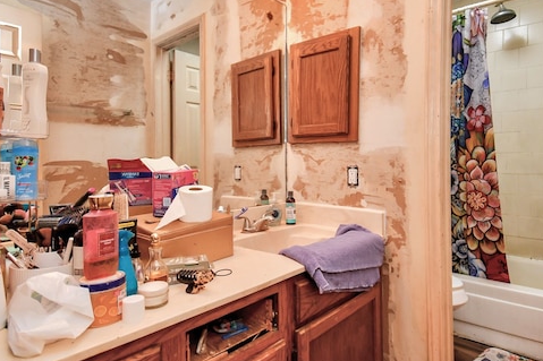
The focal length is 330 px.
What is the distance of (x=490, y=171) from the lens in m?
2.07

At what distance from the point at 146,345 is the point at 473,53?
2.44 m

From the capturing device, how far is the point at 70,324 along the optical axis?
638mm

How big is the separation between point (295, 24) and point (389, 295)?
4.67 feet

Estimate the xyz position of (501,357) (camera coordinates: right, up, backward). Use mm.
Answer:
(1296, -988, -1901)

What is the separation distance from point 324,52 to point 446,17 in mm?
549

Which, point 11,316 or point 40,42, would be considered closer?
point 11,316

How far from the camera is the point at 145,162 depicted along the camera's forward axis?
4.04ft

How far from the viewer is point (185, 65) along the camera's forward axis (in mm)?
1417

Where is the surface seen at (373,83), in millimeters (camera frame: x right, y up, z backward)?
(464, 444, -1471)

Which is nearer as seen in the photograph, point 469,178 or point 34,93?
point 34,93

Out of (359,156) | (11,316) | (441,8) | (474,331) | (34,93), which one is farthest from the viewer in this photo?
(474,331)

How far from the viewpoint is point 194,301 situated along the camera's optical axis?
0.83 meters

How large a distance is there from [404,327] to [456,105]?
1.50m

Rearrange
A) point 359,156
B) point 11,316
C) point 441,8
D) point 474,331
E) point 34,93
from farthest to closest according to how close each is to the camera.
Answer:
point 474,331 > point 359,156 > point 441,8 > point 34,93 > point 11,316

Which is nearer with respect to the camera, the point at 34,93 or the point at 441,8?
the point at 34,93

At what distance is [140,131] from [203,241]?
481mm

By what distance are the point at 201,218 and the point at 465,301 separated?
60.1 inches

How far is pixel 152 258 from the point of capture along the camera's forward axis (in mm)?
925

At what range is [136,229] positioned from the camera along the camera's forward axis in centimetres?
100

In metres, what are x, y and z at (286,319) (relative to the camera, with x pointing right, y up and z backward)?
(0.05, -0.42, -1.04)

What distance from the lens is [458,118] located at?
2.16 metres

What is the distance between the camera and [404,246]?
55.7 inches
